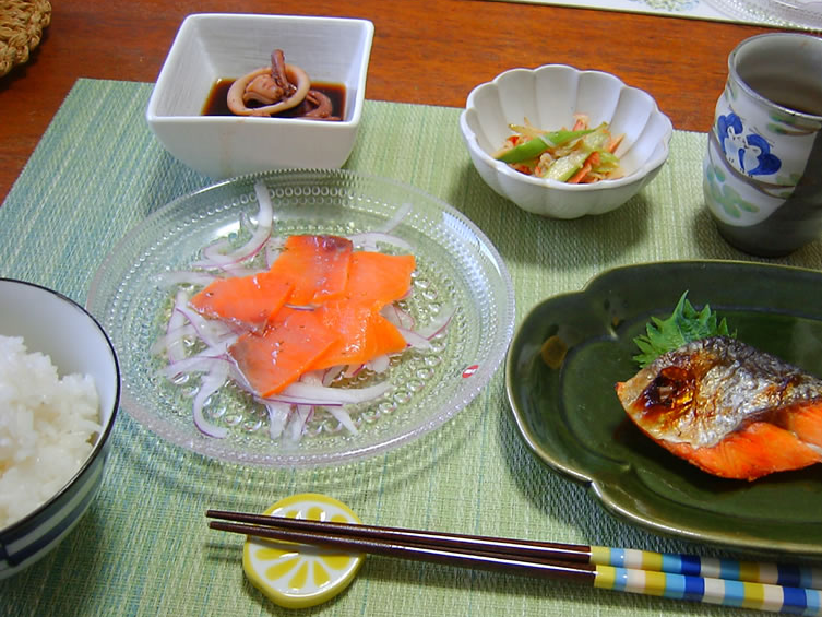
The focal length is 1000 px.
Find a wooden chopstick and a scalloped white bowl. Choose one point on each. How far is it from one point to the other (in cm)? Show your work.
Wooden chopstick: pixel (538, 562), depth ≈ 33.5 cm
Scalloped white bowl: pixel (557, 113), depth ≈ 48.0 cm
Gap across the image ≈ 18.5 cm
Depth gap = 48.0 − 33.5 = 14.5 cm
Total distance = √(gap across the image² + depth gap²) = √(18.5² + 14.5²) = 23.5 cm
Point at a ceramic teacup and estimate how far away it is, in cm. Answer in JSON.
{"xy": [788, 140], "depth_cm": 38.7}
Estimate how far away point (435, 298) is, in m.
0.410
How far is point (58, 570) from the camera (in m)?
0.336
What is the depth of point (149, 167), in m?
0.469
